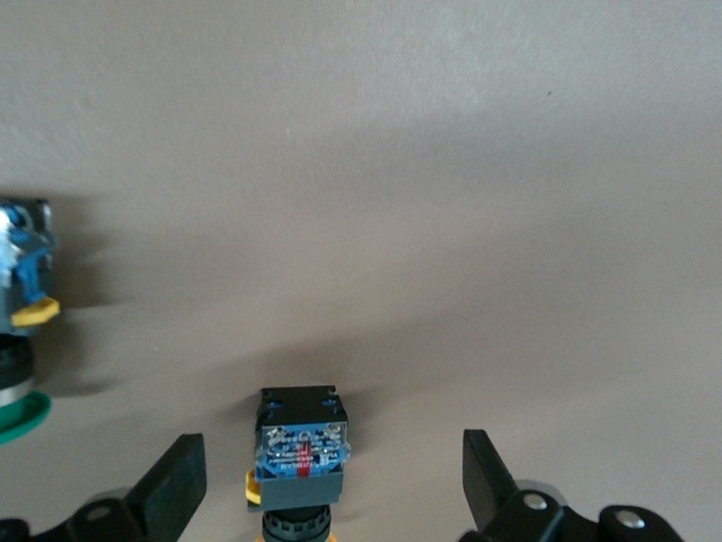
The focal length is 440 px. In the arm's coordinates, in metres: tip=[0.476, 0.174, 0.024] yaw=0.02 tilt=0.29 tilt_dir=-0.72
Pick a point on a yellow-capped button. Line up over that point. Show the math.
Yellow-capped button: pixel (300, 446)
Where the gripper would land: (333, 426)
Gap right in the image ≈ -0.013 m
Gap up in the image ≈ -0.007 m
Image right, in the arm's axes = (cos(yaw), sin(yaw)) = (cos(0.02), sin(0.02)) = (1.000, 0.020)
Image up, in the arm's axes = (-sin(yaw), cos(yaw)) = (-0.020, 1.000)
Move = gap right * image right + gap up * image up = -0.013 * (1.000, 0.020) + (-0.007) * (-0.020, 1.000) = (-0.013, -0.007) m
New position = tip + move = (0.476, 0.174) + (-0.013, -0.007) = (0.463, 0.167) m
Distance to move = sqrt((-0.013)^2 + (-0.007)^2) = 0.015 m
Lined up already (within 0.02 m)? 0.015 < 0.02, so yes
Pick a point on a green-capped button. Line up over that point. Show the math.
Green-capped button: pixel (20, 339)
Where the gripper would land: (333, 426)
Gap right in the image ≈ -0.102 m
Gap up in the image ≈ 0.047 m
Image right, in the arm's axes = (cos(yaw), sin(yaw)) = (cos(0.02), sin(0.02)) = (1.000, 0.020)
Image up, in the arm's axes = (-sin(yaw), cos(yaw)) = (-0.020, 1.000)
Move = gap right * image right + gap up * image up = -0.102 * (1.000, 0.020) + 0.047 * (-0.020, 1.000) = (-0.103, 0.045) m
New position = tip + move = (0.476, 0.174) + (-0.103, 0.045) = (0.373, 0.219) m
Distance to move = sqrt((-0.103)^2 + 0.045^2) = 0.112 m
Lined up already (within 0.02 m)? 0.112 >= 0.02, so no
